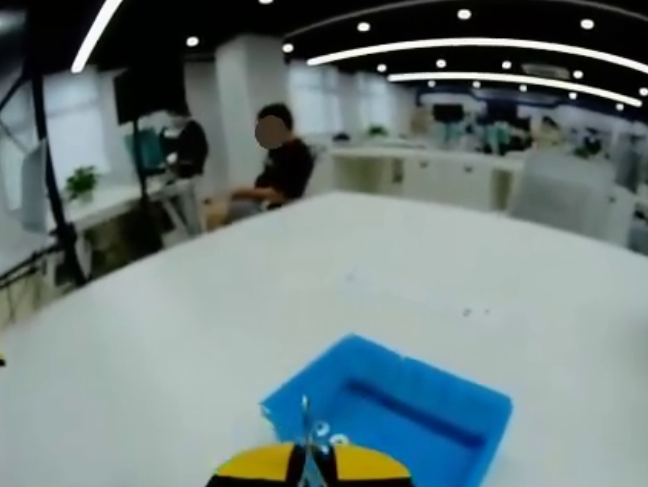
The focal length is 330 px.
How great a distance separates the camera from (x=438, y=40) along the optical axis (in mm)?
3494

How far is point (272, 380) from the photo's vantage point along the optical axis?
1.065ft

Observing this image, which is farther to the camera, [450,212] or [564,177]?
[564,177]

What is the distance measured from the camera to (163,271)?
63.2 cm

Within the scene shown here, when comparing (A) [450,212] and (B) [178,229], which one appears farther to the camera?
(B) [178,229]

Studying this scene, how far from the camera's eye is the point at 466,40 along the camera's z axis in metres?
3.31

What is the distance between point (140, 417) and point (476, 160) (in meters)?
2.55

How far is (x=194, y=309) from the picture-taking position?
18.72 inches

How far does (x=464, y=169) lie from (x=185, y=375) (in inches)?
93.50

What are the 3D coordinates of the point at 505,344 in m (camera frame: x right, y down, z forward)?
(0.229, 0.119, 0.346)

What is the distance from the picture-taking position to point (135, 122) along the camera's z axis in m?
1.57

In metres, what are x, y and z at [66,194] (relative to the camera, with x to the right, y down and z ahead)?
(-2.301, -0.530, 2.247)

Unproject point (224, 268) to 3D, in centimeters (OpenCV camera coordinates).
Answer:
(-19.5, 4.6, 62.0)

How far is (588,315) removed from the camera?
1.227 ft

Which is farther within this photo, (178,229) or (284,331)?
(178,229)

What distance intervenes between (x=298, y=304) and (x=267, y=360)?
127mm

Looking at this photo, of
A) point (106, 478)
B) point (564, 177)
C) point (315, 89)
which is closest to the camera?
point (106, 478)

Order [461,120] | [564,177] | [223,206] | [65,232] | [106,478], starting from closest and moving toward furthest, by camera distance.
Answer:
[106,478] → [65,232] → [564,177] → [223,206] → [461,120]

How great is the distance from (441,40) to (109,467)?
4716 mm

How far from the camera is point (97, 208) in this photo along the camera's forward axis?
70.15 inches

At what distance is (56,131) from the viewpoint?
8.968 feet

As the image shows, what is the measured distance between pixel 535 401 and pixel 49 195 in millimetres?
1087

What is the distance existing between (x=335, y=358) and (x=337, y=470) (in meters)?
0.22
